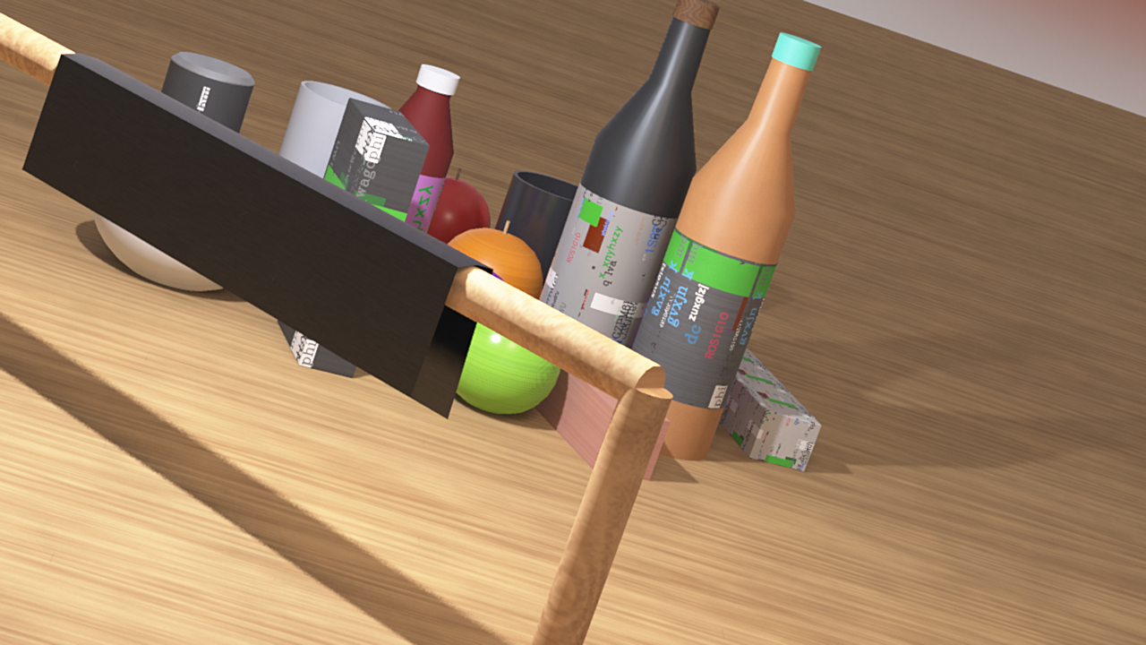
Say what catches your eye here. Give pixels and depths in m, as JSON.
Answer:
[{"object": "bottle", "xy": [633, 191], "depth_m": 1.717}]

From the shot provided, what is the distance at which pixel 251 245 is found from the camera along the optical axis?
127.9 centimetres

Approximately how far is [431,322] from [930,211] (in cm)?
221.7

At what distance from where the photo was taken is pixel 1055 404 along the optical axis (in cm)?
235.4

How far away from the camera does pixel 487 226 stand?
202.0cm

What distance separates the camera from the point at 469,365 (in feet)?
5.37

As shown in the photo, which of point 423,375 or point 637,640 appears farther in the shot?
point 637,640

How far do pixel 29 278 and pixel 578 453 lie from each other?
1.252 feet

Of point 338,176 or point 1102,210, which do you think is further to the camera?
point 1102,210

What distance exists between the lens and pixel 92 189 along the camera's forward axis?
1351 mm

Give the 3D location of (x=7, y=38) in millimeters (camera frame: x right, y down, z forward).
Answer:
(-325, -163, 1405)

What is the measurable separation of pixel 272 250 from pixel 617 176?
491 millimetres

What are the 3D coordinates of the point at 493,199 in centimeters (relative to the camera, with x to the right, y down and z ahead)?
(-7.8, -12.0, 239.3)

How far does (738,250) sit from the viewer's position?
1.68 m

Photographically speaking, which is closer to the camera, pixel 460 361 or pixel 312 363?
pixel 460 361

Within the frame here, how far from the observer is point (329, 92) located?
2.01 meters

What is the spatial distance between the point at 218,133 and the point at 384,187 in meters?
0.30

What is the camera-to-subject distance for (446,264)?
47.28 inches
